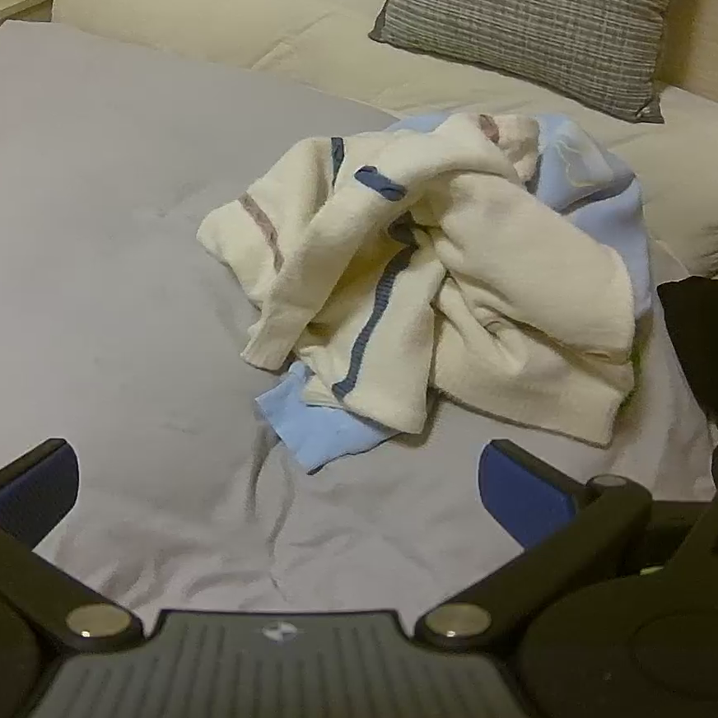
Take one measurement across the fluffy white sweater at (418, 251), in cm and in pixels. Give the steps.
Actual span: about 25.0 cm
Edge pixels: (408, 431), (426, 133)
Span in pixels = sqrt((426 - 408)^2 + (431 - 133)^2) = 299 px
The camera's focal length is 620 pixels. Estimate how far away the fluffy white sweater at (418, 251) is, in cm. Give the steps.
Distance = focal length * actual span / span in pixels = 620 * 25.0 / 299 = 51.8 cm
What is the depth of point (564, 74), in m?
0.68
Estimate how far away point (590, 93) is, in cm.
67.8
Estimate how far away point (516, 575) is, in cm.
6.8
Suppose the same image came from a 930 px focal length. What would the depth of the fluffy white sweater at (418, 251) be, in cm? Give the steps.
Distance = focal length * actual span / span in pixels = 930 * 25.0 / 299 = 77.8 cm
